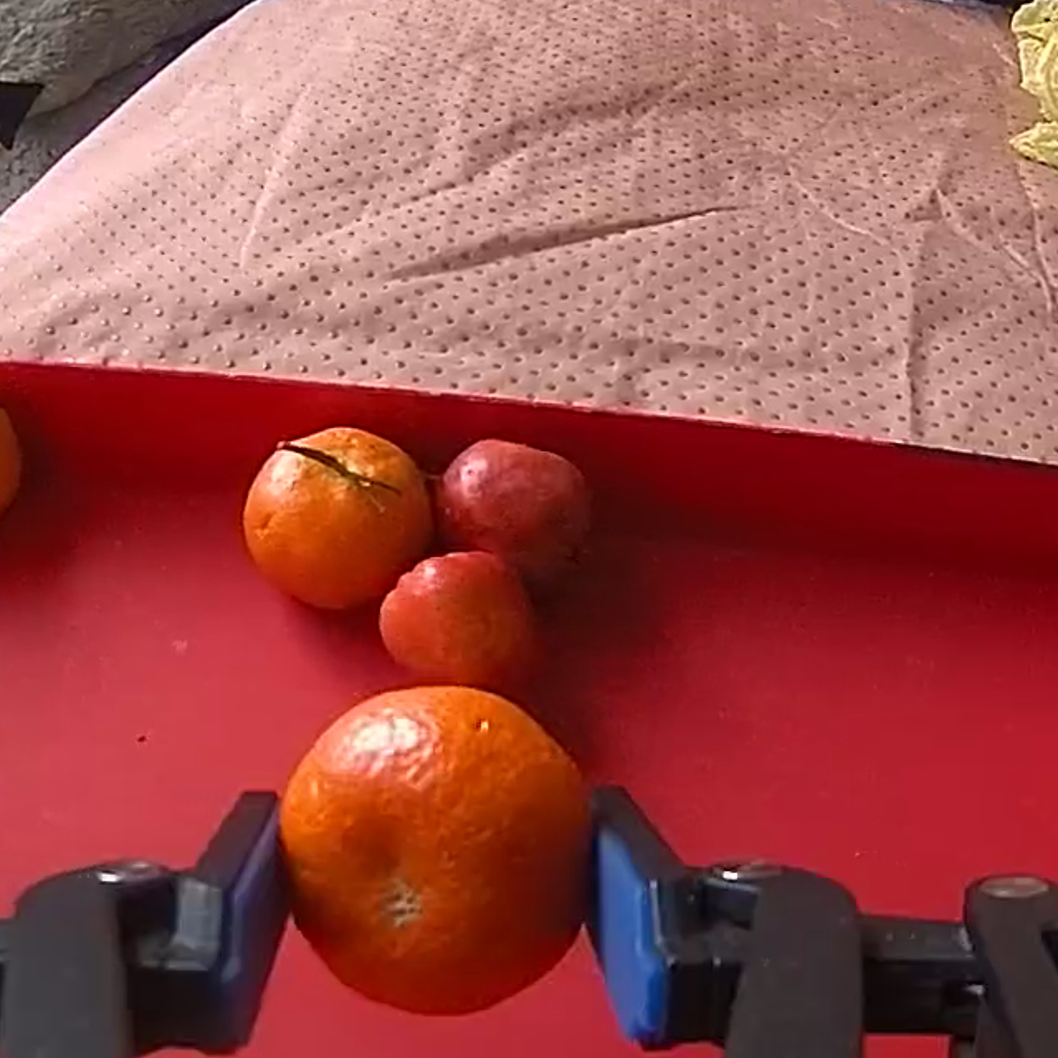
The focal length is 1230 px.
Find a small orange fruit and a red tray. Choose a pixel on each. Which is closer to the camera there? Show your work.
Small orange fruit: at (438, 819), depth ≈ 12.9 cm
Red tray: at (898, 670), depth ≈ 25.4 cm
Comparison: 12.9 < 25.4
Answer: small orange fruit
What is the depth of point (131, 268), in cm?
35.2
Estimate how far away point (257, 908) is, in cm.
11.5
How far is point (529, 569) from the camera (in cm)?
25.5
